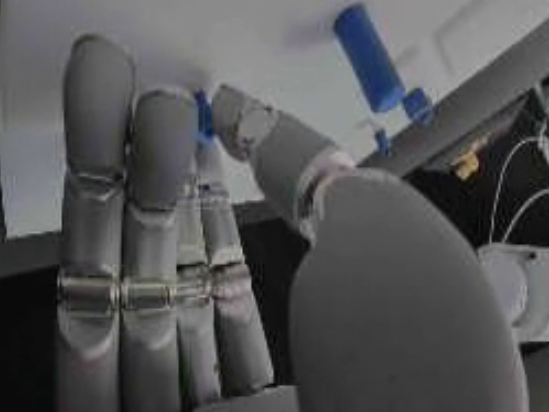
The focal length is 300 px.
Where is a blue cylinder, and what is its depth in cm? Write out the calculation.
Location: (353, 27)
Edges: (346, 10), (392, 108)
Apparent span = sqrt((392 - 346)^2 + (108 - 10)^2) = 108 px
True span ≈ 3.9 cm
Depth = focal length * true span / apparent span = 300 * 3.9 / 108 = 10.8 cm
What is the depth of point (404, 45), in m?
0.17
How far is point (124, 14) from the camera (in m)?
0.08
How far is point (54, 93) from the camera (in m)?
0.09
